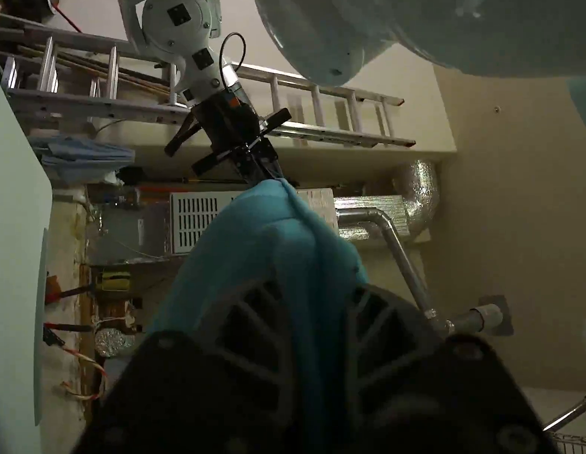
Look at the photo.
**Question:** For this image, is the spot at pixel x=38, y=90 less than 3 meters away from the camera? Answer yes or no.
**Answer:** Yes.

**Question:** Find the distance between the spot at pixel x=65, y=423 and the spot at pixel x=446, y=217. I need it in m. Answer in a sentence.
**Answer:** That's roughly 2.85 meters.

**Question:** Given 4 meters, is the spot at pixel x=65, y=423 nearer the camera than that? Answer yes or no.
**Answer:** Yes.

